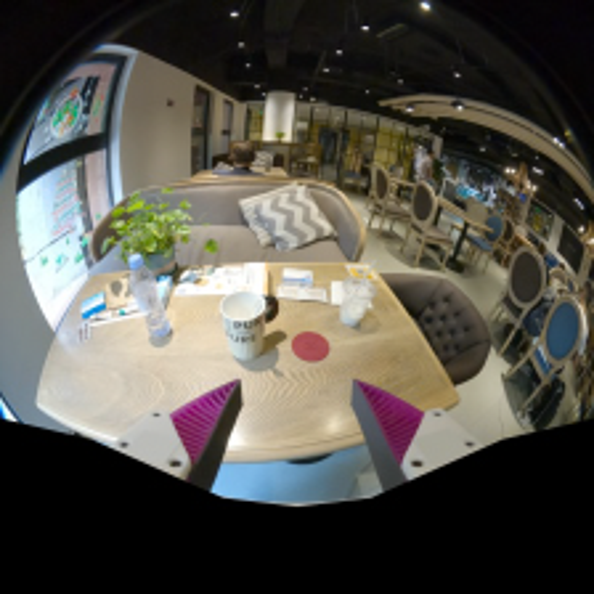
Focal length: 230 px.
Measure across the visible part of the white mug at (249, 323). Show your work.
Real span ~ 13.9 cm
Endpoints: (249, 293), (249, 359)
Apparent span = 359 - 293 = 66 px
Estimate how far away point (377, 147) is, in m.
5.06
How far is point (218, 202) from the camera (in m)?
1.45
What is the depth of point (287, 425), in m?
0.38
